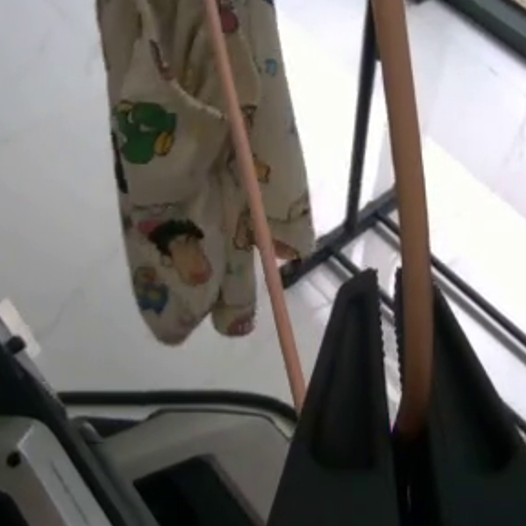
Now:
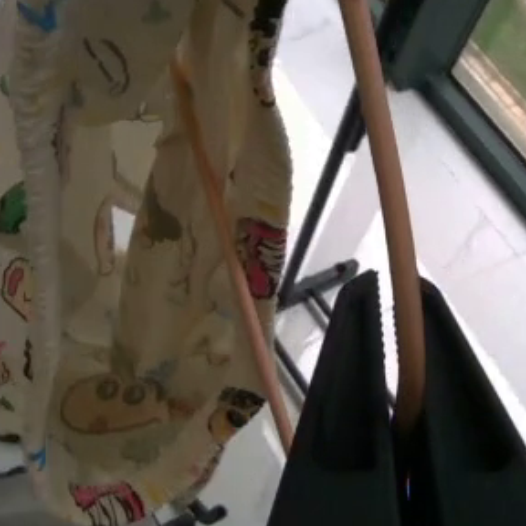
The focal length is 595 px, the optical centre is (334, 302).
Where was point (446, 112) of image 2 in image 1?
[474, 12]
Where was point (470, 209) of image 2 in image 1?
[517, 100]
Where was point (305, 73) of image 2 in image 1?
[325, 12]
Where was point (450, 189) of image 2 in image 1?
[492, 86]
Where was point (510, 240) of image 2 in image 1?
out of view
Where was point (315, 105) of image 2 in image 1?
[341, 39]
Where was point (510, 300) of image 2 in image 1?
out of view
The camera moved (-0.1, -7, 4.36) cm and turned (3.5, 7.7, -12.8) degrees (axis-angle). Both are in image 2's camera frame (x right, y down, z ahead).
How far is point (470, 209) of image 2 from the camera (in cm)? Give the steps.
Match in image 1: (517, 100)
Lens distortion: small
With the camera's turn undone = (517, 100) rotated by (-3.5, -7.7, 12.8) degrees = (465, 180)
Parallax in y = 180 − 209 = -29 px
Pixels from centre = 180 − 302 = -122 px
Depth = (focal length × move down − pixels from centre × move ahead) / parallax = (595 × (-7) − (-122) × 4.36) / (-29) = (-4165 − (-531.92)) / (-29) = -3633.08 / (-29) = 125.3 cm
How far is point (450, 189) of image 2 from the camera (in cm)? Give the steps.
Match in image 1: (492, 86)
Lens distortion: small
With the camera's turn undone = (492, 86) rotated by (-3.5, -7.7, 12.8) degrees = (445, 161)
Parallax in y = 161 − 189 = -28 px
Pixels from centre = 161 − 302 = -141 px
Depth = (focal length × move down − pixels from centre × move ahead) / parallax = (595 × (-7) − (-141) × 4.36) / (-28) = (-4165 − (-614.76)) / (-28) = -3550.24 / (-28) = 126.8 cm
